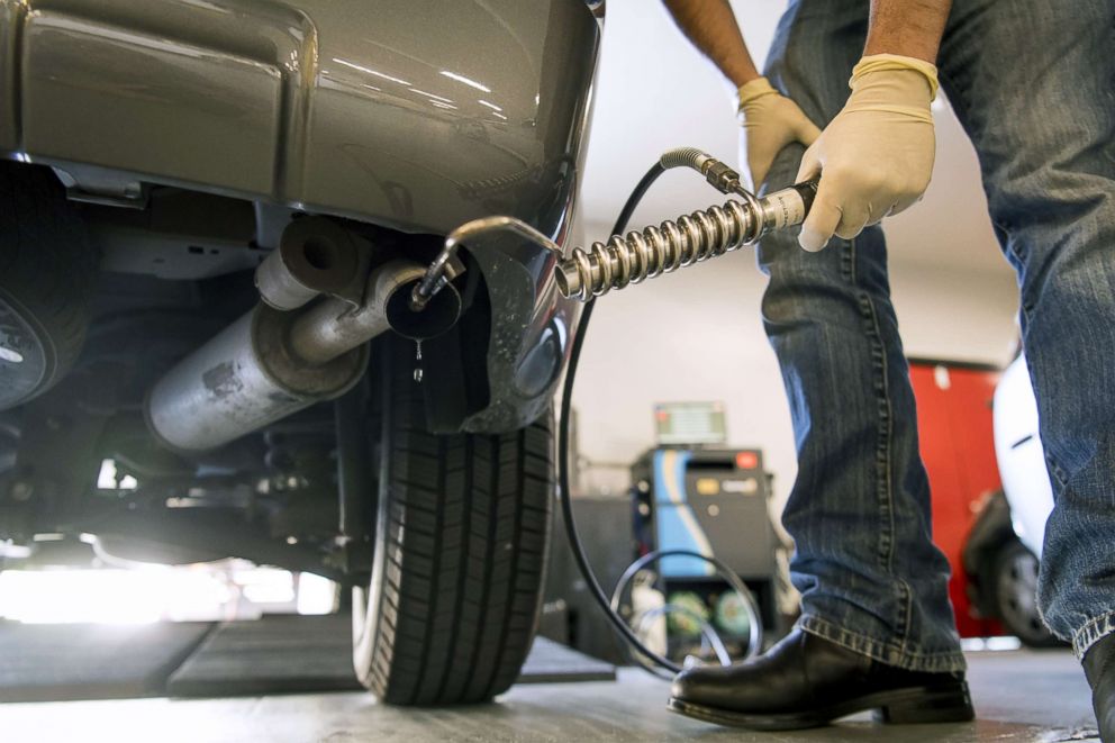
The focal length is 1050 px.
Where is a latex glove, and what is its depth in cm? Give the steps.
Location: (872, 148)
Opposite edges: (818, 250), (917, 61)
Span in the image = √((917 - 818)² + (250 - 61)²) = 213 px
Real span ≈ 19.2 cm
Distance = focal length · real span / span in the image = 1050 · 19.2 / 213 = 94.6 cm
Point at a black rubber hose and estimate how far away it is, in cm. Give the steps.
Location: (562, 451)
Opposite edges: (616, 631), (656, 163)
Span in the image = √((656 - 616)² + (631 - 163)²) = 470 px
Real span ≈ 65.4 cm
Distance = focal length · real span / span in the image = 1050 · 65.4 / 470 = 146.1 cm
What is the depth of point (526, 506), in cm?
128.6
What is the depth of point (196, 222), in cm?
92.2
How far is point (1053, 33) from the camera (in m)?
0.989
